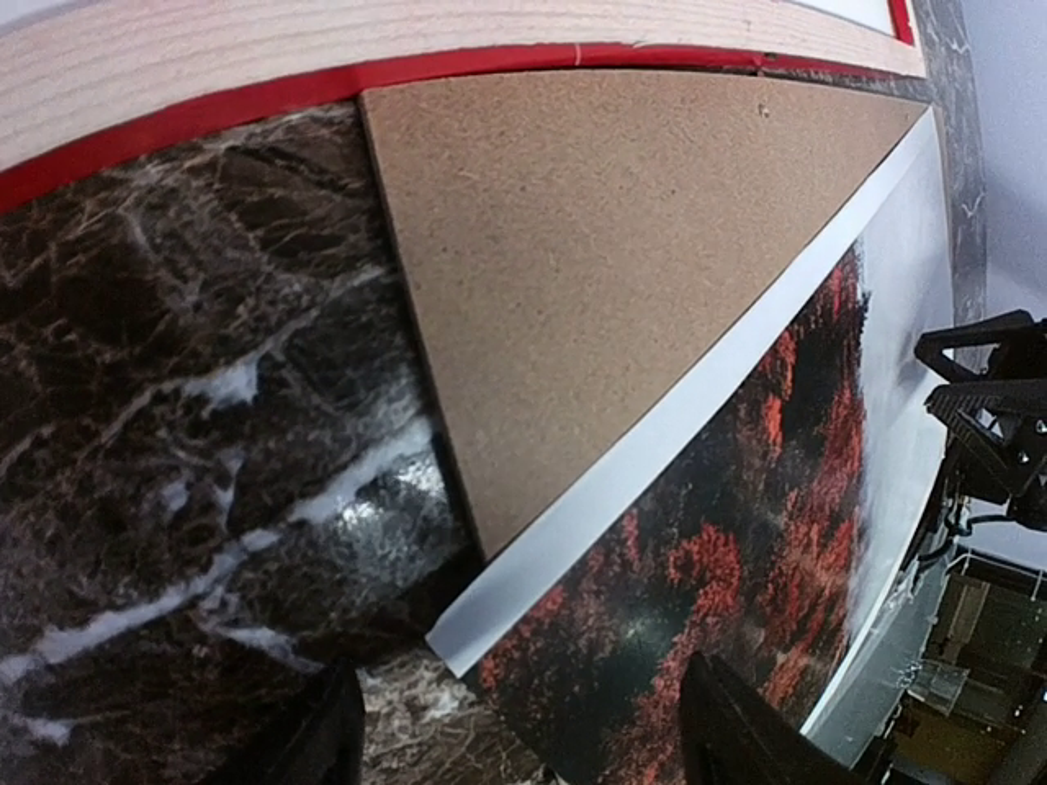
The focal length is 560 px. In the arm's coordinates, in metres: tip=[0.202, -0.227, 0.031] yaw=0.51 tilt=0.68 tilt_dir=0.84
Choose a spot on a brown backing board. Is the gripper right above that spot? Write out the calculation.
Brown backing board: at (594, 219)
Going straight down, the gripper lands at: (475, 651)
Error right in the picture ≈ 0.030 m
Error up in the picture ≈ 0.083 m
Picture right, in the arm's axes = (cos(yaw), sin(yaw)) = (cos(0.51), sin(0.51)) = (0.873, 0.488)
Picture up, in the arm's axes = (-sin(yaw), cos(yaw)) = (-0.488, 0.873)
Move = error right * picture right + error up * picture up = 0.030 * (0.873, 0.488) + 0.083 * (-0.488, 0.873) = (-0.014, 0.087) m
Target = tip + move = (0.202, -0.227) + (-0.014, 0.087) = (0.188, -0.140) m
Distance to move = sqrt((-0.014)^2 + 0.087^2) = 0.088 m
Lined up (within 0.02 m)? 0.088 >= 0.02, so no
